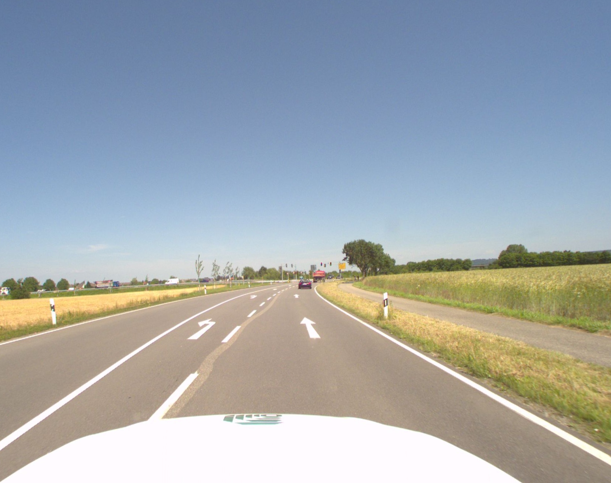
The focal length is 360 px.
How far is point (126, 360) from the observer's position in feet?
20.0

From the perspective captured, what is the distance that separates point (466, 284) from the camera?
21.2 meters

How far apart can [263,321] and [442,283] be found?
15633mm

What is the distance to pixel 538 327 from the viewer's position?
11.0 meters

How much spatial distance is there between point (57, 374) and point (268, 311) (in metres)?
11.3

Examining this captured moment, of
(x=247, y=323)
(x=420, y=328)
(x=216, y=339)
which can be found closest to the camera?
(x=216, y=339)

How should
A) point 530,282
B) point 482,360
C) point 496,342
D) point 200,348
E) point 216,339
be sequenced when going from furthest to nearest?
point 530,282, point 216,339, point 496,342, point 200,348, point 482,360

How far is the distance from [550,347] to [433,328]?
258cm

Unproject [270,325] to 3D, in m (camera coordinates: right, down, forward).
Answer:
(-1.14, 2.60, 11.06)

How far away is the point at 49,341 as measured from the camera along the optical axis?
825 cm

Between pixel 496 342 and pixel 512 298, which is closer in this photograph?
pixel 496 342

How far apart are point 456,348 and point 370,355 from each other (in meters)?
1.73

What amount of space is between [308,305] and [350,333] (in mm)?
9879

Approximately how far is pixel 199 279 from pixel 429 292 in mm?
42372

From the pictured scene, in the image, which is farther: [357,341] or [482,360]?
[357,341]

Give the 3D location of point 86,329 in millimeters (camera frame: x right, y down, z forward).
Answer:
(-7142, 2776, 10511)

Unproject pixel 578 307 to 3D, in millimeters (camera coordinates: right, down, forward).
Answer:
(8915, 2251, 13510)

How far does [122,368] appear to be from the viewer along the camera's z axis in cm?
562

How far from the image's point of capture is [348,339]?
8631mm

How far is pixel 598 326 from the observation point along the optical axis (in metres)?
10.3

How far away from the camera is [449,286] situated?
23678 mm

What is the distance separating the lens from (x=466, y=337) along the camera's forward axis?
8.35 metres

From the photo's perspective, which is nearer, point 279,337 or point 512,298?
point 279,337
